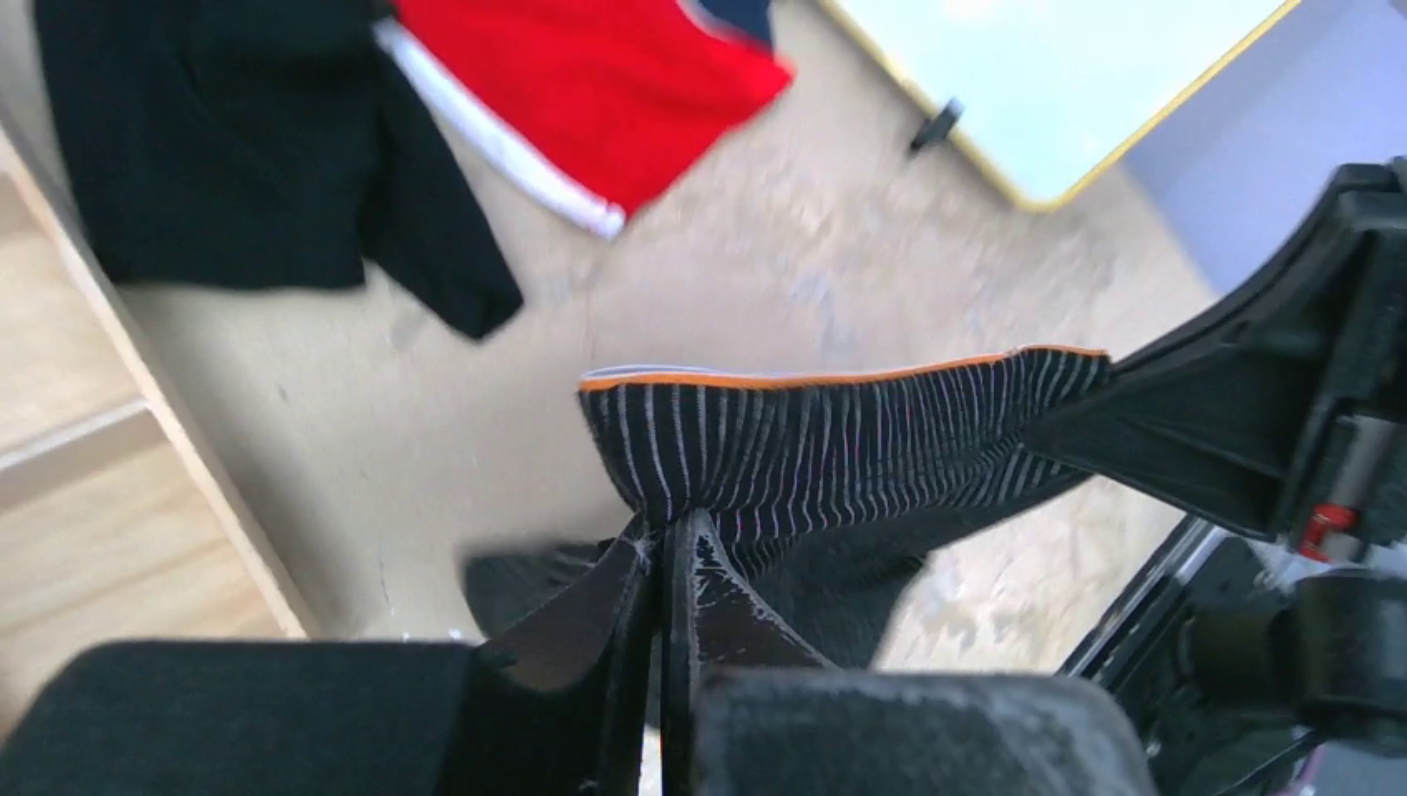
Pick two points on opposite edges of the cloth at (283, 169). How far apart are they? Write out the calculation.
Physical size ≈ 16.7 cm
Endpoints: (67, 169), (458, 169)
Apparent size = 458 - 67 = 391 px
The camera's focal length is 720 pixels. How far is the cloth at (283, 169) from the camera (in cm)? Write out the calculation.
Depth = focal length × physical size / apparent size = 720 × 16.7 / 391 = 30.8 cm
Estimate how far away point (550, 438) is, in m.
0.365
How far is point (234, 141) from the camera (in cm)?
32.5
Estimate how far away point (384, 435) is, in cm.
33.8
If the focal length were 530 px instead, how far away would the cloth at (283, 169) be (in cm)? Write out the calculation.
Depth = focal length × physical size / apparent size = 530 × 16.7 / 391 = 22.6 cm
